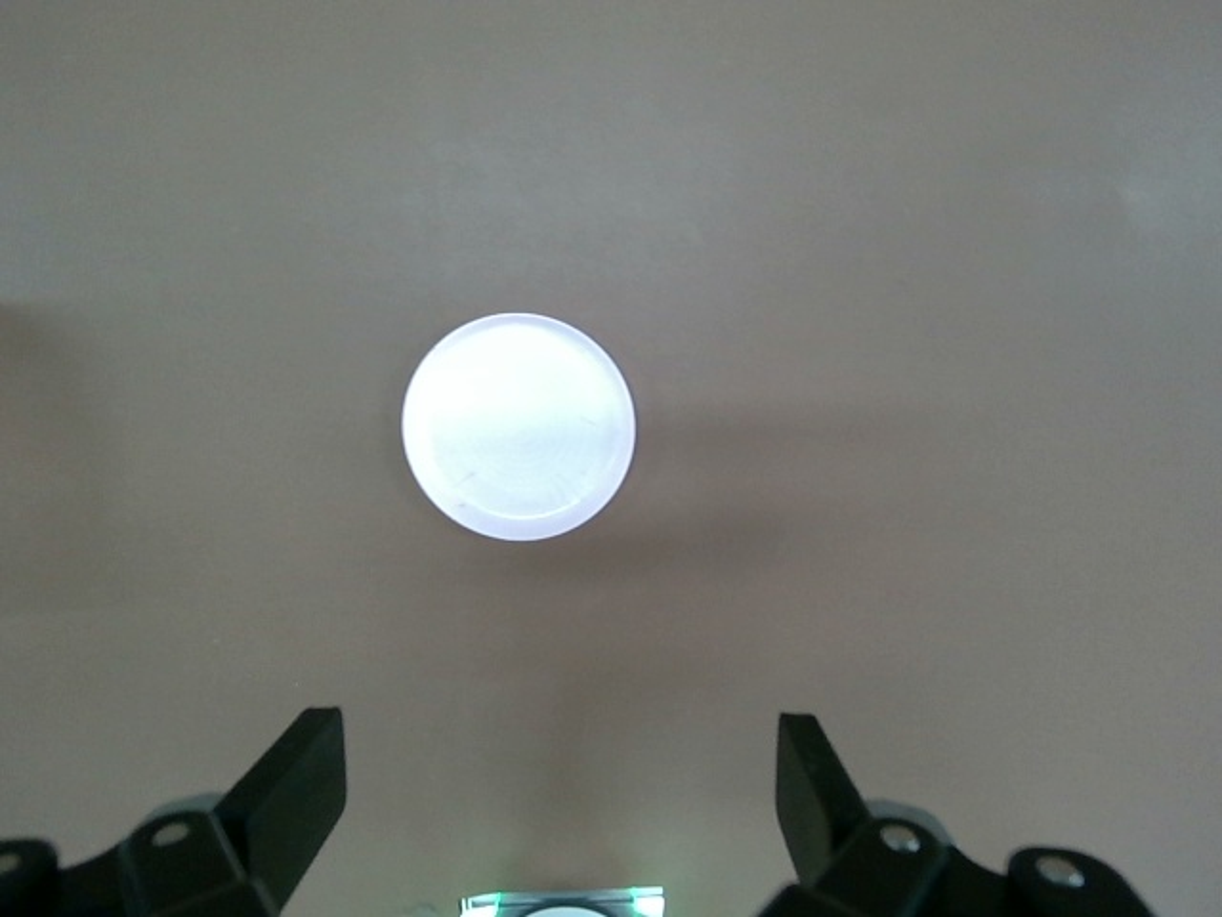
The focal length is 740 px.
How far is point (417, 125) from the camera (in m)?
0.557
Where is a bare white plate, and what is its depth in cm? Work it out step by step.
Position in the image: (518, 426)
Edge pixels: (413, 374), (623, 479)
Apparent span = sqrt((623 - 413)^2 + (479 - 374)^2) = 235 px
Physical span: about 18.7 cm
Depth = focal length * physical span / apparent span = 740 * 18.7 / 235 = 58.9 cm
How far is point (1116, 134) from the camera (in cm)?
57.3
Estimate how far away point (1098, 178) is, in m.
0.580
